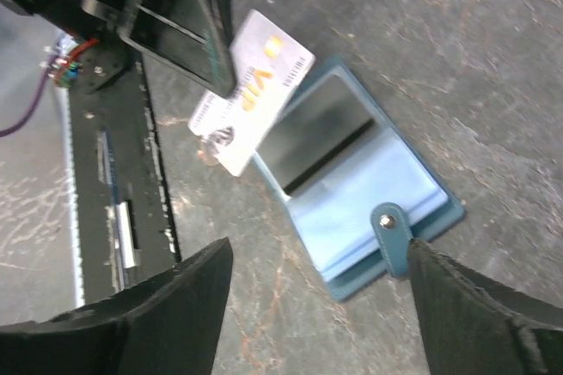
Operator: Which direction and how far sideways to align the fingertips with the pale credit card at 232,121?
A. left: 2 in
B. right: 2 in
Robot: A
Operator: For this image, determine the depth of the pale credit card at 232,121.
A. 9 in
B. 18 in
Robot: A
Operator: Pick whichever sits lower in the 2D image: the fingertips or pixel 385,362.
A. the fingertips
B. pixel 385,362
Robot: B
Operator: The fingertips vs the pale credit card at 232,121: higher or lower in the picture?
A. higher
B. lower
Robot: B
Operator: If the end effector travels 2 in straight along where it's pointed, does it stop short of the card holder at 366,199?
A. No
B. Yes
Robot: B
